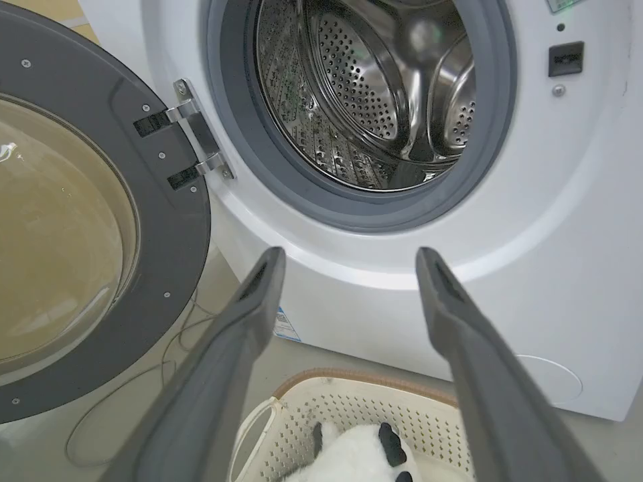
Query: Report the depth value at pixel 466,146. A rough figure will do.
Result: 30 centimetres
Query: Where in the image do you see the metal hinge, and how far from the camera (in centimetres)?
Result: 198,137, 45 centimetres
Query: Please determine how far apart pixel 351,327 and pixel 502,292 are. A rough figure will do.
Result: 27 centimetres
